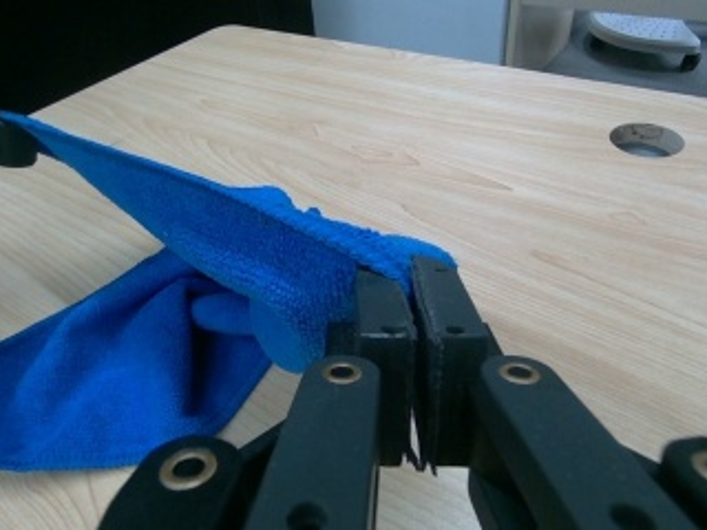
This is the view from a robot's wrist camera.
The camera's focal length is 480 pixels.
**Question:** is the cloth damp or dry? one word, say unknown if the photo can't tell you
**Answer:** unknown

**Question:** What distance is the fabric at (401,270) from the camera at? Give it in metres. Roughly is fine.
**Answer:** 0.11 m.

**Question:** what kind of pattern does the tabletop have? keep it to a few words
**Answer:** light wood grain

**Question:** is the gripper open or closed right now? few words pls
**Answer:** closed, or nearly so

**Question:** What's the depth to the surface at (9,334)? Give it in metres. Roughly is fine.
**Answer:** 0.28 m.

